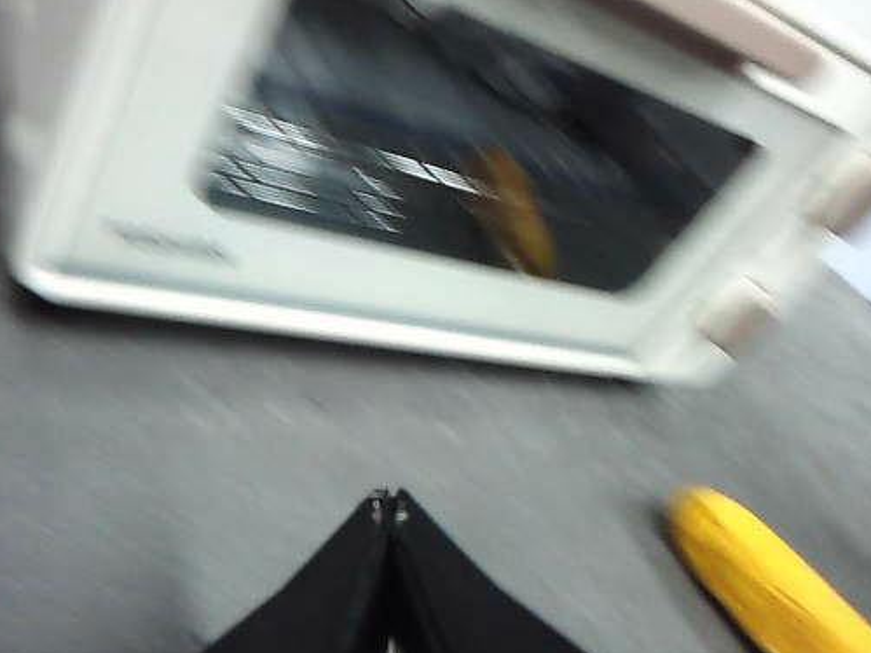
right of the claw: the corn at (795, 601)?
Yes

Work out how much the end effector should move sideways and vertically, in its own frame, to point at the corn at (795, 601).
Right: 16.1cm and down: 13.2cm

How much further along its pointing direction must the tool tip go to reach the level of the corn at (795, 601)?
15.9cm

